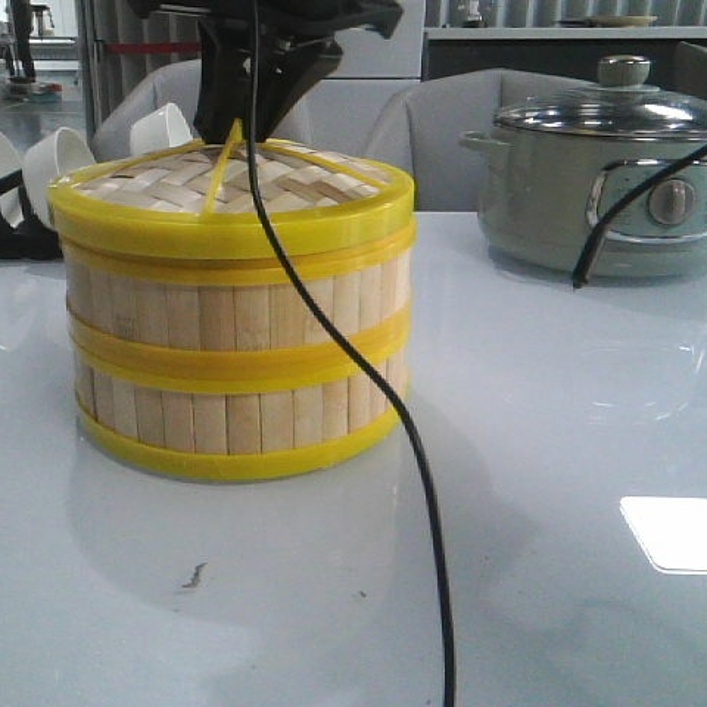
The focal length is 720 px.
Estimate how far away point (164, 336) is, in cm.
37.6
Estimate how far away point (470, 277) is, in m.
0.726
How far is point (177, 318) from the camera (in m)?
0.370
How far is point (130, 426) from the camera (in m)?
0.406
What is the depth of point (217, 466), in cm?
39.4
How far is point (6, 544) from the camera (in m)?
0.359
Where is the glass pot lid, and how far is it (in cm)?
(623, 102), 69.9 cm
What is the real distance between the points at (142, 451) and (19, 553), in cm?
8.3
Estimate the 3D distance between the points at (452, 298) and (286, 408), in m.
0.332
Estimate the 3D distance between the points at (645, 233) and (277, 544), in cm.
46.5
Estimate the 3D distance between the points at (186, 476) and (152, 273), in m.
0.116
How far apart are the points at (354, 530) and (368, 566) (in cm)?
2.6
